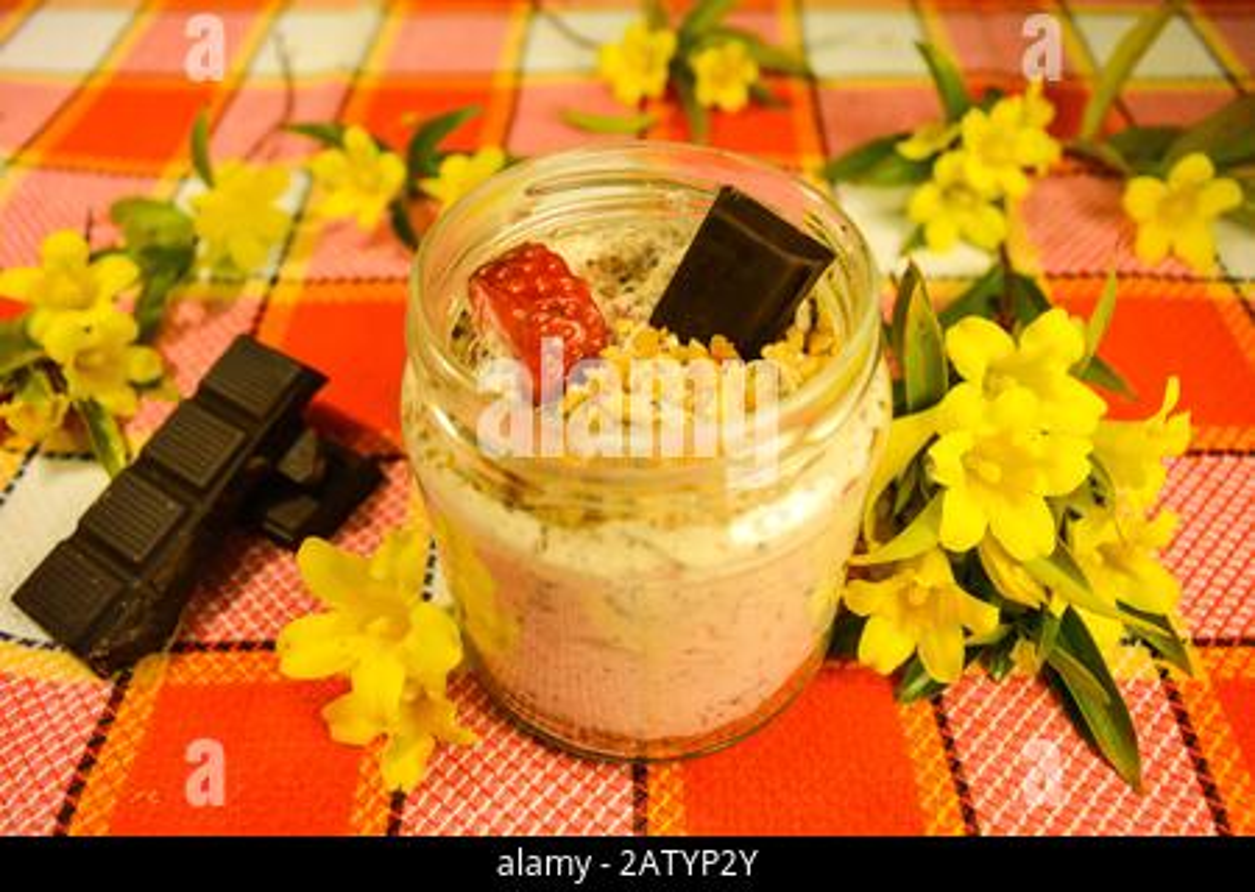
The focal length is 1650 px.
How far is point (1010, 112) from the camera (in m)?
0.349
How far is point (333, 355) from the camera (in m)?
0.347
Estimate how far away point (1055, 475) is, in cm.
25.3
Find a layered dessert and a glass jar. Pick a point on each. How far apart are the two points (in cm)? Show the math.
Layered dessert: pixel (656, 519), depth ~ 23.7 cm
Glass jar: pixel (648, 533), depth ~ 23.7 cm
Difference in the image plane ~ 0.2 cm
Depth difference = 23.7 - 23.7 = 0.0 cm
Total distance = sqrt(difference in the image plane**2 + depth difference**2) = sqrt(0.2**2 + 0.0**2) = 0.2 cm
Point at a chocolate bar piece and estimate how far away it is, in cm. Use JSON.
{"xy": [193, 505], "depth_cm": 28.9}
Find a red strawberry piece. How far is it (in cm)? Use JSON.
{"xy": [539, 308], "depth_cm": 25.4}
